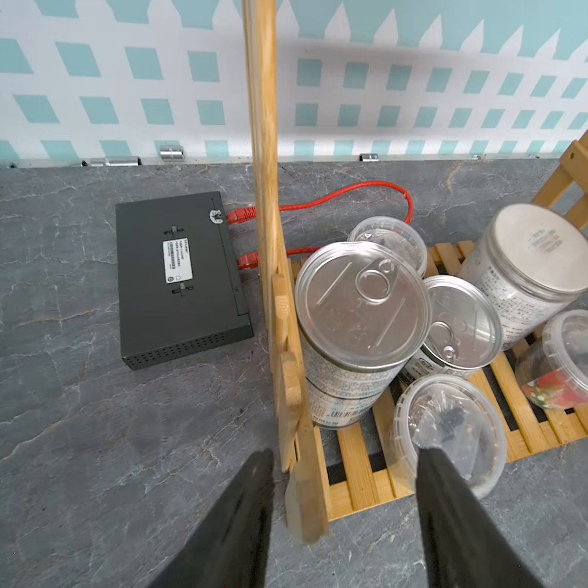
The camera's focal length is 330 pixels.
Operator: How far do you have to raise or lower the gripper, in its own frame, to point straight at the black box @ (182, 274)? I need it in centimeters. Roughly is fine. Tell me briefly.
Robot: You'd move 4 centimetres down.
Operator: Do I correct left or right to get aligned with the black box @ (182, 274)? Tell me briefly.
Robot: From what I can see, left.
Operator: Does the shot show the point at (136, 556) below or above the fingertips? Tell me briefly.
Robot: The point at (136, 556) appears below the fingertips in the shot.
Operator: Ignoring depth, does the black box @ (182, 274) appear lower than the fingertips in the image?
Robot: No.
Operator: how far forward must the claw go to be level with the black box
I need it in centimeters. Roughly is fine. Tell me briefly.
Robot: That'd be 20 centimetres.
